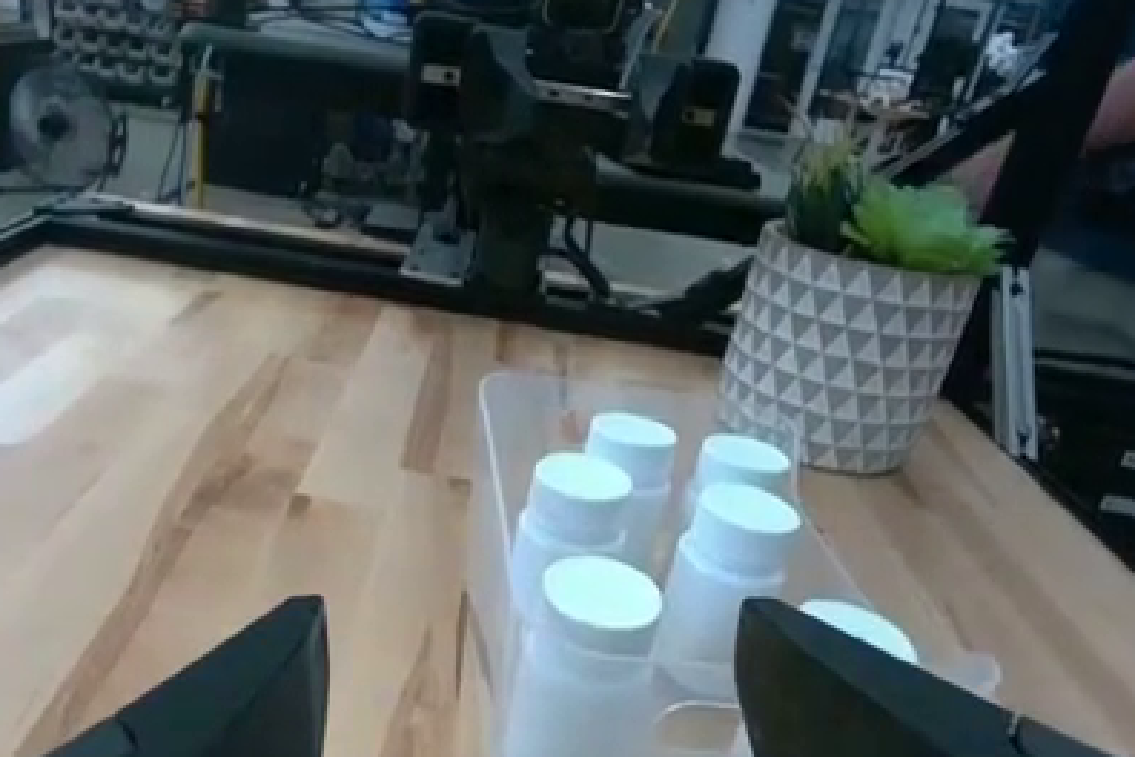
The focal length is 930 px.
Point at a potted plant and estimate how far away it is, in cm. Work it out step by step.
Pixel: (875, 262)
Edge pixels: (751, 264), (951, 357)
Span in pixels = √((951 - 751)² + (357 - 264)²) = 221 px
True span ≈ 14.9 cm
Distance = focal length · true span / span in pixels = 930 · 14.9 / 221 = 62.7 cm
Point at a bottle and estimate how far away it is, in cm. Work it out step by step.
Pixel: (580, 698)
Edge pixels: (518, 671), (653, 698)
Span in pixels = √((653 - 518)² + (698 - 671)²) = 138 px
True span ≈ 3.9 cm
Distance = focal length · true span / span in pixels = 930 · 3.9 / 138 = 26.3 cm
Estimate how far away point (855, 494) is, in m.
0.617
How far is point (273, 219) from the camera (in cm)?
100.2
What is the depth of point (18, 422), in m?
0.495
